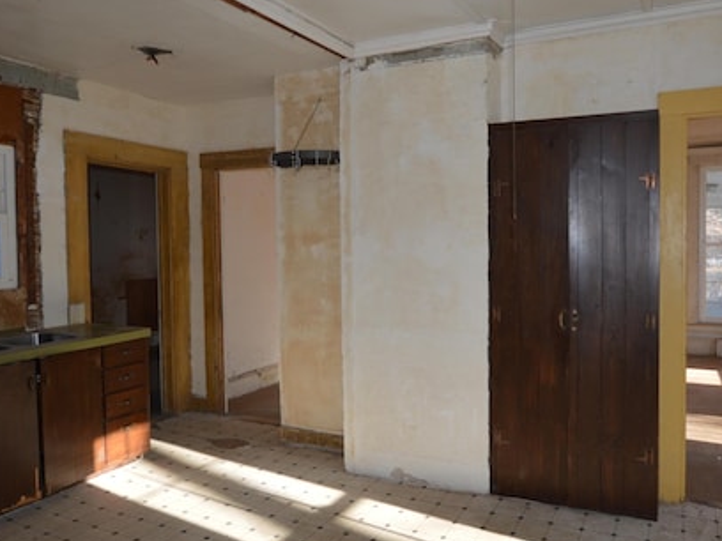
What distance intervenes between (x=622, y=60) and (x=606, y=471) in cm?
239

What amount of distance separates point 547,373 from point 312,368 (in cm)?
192

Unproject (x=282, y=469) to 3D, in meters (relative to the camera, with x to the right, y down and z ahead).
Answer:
(-0.54, 1.39, 4.31)

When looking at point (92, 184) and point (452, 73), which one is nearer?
point (452, 73)

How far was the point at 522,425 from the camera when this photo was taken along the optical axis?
3623 mm

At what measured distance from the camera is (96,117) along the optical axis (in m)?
4.97

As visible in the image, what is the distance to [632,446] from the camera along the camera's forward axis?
3.32m

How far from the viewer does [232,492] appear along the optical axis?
3936mm

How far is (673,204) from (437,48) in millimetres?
1690

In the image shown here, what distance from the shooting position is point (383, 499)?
3750 millimetres

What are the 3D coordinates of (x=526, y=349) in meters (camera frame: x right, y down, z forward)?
(1.01, 0.48, 3.60)

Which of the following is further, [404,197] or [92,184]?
[92,184]

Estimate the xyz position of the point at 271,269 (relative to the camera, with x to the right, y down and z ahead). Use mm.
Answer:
(-933, -12, 6548)

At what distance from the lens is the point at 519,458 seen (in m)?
3.64

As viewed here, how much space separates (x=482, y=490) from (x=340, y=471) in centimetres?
102

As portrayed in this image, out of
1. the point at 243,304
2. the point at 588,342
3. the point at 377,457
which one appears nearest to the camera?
the point at 588,342

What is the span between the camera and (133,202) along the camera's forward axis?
7.44 metres

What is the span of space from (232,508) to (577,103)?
10.5 ft

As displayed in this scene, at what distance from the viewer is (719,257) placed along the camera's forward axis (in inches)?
303

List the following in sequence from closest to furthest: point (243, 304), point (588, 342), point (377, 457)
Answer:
1. point (588, 342)
2. point (377, 457)
3. point (243, 304)

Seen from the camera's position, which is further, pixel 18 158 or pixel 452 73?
pixel 18 158

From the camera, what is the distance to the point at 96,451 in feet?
13.9

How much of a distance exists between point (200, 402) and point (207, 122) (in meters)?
2.59
